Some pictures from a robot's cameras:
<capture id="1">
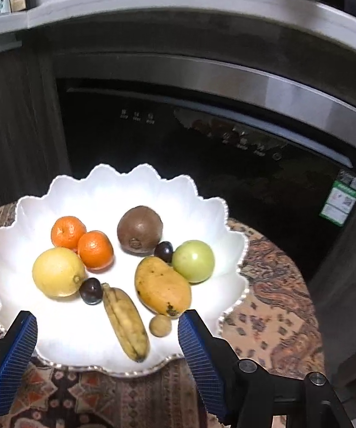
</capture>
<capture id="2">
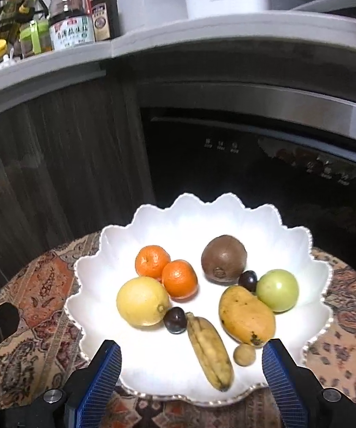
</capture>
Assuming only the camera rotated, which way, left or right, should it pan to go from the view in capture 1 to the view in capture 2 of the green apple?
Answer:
left
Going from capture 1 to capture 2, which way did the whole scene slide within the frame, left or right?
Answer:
right
